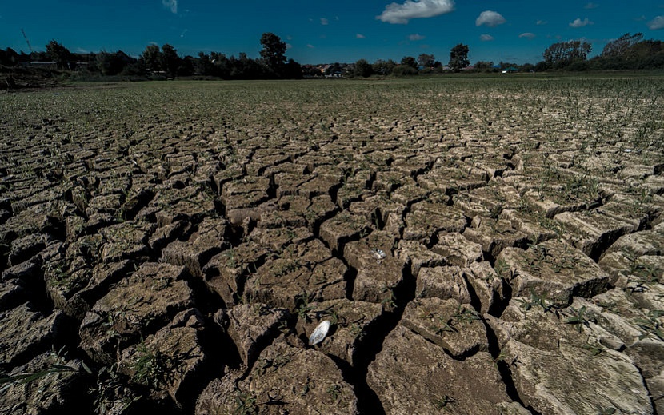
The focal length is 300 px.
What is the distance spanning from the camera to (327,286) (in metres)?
1.76

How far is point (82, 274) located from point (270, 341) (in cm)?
135

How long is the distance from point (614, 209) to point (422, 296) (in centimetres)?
189

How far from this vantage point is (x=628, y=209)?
233 cm

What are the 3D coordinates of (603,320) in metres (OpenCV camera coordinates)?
(1.31, 0.55, 1.44)

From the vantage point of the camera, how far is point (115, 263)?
1.97 metres

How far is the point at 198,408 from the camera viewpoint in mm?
1190

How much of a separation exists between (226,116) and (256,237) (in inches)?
271

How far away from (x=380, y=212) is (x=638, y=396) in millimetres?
1810

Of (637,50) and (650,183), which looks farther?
(637,50)

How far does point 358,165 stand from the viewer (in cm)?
382

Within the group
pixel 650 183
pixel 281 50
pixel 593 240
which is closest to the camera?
pixel 593 240

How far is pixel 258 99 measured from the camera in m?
12.7

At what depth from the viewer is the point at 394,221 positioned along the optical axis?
2439mm

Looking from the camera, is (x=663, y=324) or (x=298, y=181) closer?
(x=663, y=324)

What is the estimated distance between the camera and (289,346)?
4.56ft

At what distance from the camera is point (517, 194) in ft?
9.14

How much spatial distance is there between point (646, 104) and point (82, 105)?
17643mm

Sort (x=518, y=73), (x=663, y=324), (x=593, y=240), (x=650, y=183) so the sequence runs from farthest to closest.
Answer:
1. (x=518, y=73)
2. (x=650, y=183)
3. (x=593, y=240)
4. (x=663, y=324)

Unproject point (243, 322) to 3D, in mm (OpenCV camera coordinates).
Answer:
(-452, 589, 1524)

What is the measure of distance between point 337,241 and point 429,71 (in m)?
51.4

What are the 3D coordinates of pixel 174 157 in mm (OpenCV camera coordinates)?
(-2295, -736, 4352)

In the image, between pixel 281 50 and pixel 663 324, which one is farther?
pixel 281 50
